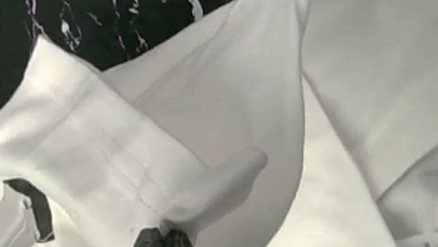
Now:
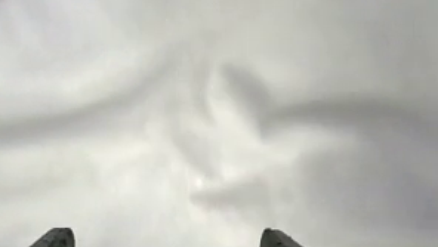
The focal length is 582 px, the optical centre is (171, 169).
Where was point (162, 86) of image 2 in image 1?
out of view
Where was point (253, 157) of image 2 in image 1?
out of view
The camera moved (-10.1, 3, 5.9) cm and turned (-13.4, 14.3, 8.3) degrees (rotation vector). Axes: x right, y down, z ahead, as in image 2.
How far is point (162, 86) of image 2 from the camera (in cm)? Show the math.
In image 1: out of view, so can't triangulate
Depth by eye ≈ 27.9 cm
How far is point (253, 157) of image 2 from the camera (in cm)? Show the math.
In image 1: out of view, so can't triangulate
Depth by eye ≈ 28.6 cm
